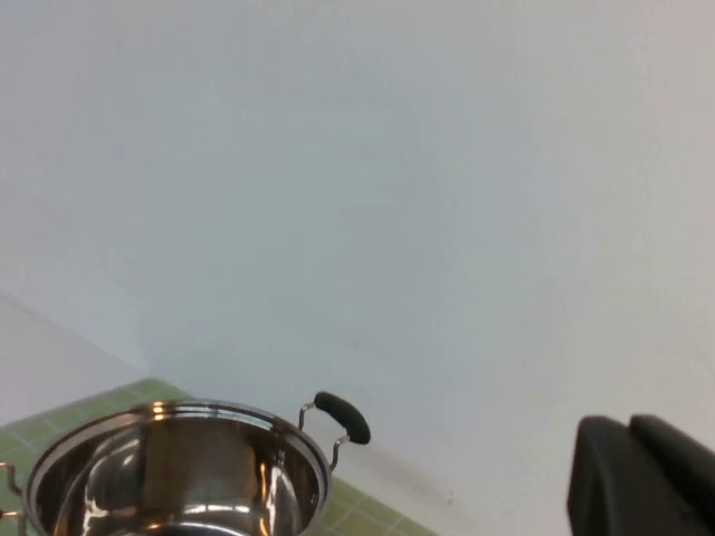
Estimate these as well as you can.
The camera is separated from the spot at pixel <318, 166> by six hundred sixty-five millimetres.
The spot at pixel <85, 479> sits five hundred forty-nine millimetres from the camera.
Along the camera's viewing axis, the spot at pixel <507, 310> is five hundred eighty-nine millimetres out.
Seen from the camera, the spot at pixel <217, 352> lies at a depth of eight hundred thirty-four millimetres.
